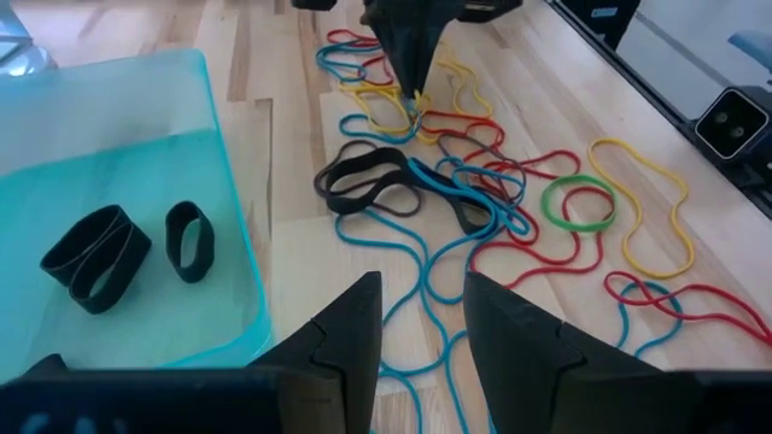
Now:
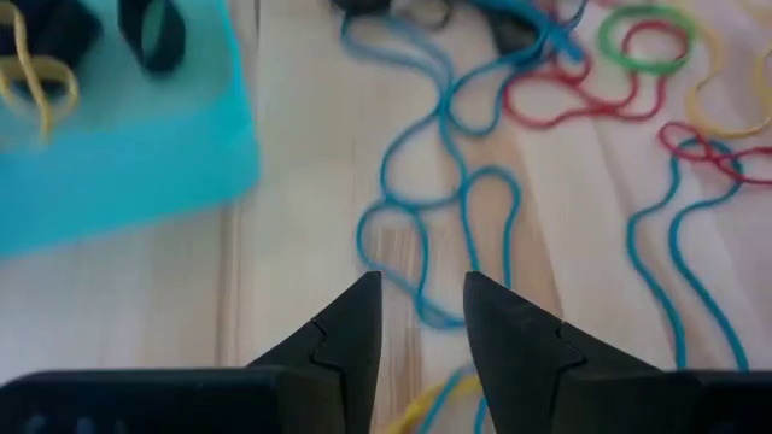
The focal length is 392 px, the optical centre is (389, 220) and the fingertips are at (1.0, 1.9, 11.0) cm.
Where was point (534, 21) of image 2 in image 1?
[485, 203]
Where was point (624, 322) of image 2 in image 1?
out of view
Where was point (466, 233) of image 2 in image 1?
[452, 392]
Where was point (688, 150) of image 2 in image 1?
[631, 295]
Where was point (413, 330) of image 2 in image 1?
out of view
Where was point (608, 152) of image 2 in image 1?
[564, 304]
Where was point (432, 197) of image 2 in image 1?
[421, 362]
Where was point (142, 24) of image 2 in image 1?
[182, 243]
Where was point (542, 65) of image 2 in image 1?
[499, 235]
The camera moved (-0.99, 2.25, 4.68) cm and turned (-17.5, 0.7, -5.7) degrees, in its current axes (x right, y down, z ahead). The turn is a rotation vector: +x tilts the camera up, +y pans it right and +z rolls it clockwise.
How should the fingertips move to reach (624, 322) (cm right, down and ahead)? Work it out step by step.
Match in image 1: out of view, so can't triangulate
Depth by eye ≈ 16.7 cm
Right of the camera = (x − centre x) × depth ÷ focal length = (624 − 389) × 16.7 ÷ 392 = 10.0 cm
Down from the camera = (y − centre y) × depth ÷ focal length = (322 − 220) × 16.7 ÷ 392 = 4.3 cm
From the fingertips = (right, down, depth) − fingertips = (10.0, 4.3, 16.7) − (1.0, 1.9, 11.0) = (9.0, 2.4, 5.7) cm
Is that point where the fingertips would close? no
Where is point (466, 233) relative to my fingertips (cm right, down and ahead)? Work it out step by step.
Match in image 1: (452, 392)
Lens distortion: small
Corrected for the turn = (452, 392) rotated by (17.5, -0.7, 5.7) degrees = (432, 267)
Shift in x = 432 − 466 = -34 px
Pixels from centre = 432 − 389 = 43 px
Depth = (focal length × move right − pixels from centre × move ahead) ÷ shift = (392 × (-0.99) − 43 × 4.68) ÷ (-34) = (-388.08 − 201.24) ÷ (-34) = -589.32 ÷ (-34) = 17.3 cm
Right of the camera = (x − centre x) × depth ÷ focal length = (466 − 389) × 17.3 ÷ 392 = 3.4 cm
Down from the camera = (y − centre y) × depth ÷ focal length = (233 − 220) × 17.3 ÷ 392 = 0.6 cm
From the fingertips = (right, down, depth) − fingertips = (3.4, 0.6, 17.3) − (1.0, 1.9, 11.0) = (2.4, -1.3, 6.3) cm
Is that point where the fingertips would close? no
